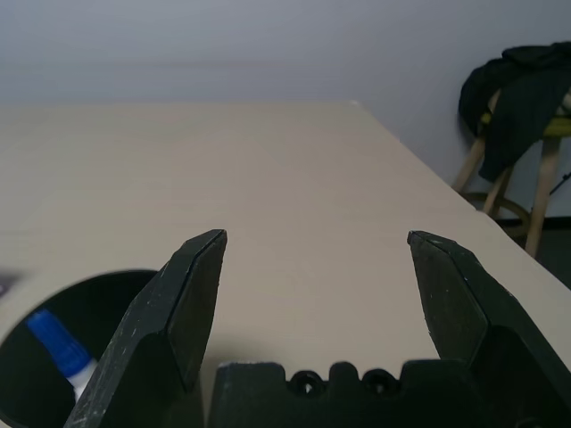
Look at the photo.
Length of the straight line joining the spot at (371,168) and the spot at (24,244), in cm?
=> 49.1 centimeters
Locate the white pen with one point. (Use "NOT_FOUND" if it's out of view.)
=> (62,358)
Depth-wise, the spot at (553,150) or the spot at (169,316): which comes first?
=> The spot at (169,316)
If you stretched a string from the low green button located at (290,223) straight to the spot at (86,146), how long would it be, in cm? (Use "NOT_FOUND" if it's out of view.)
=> NOT_FOUND
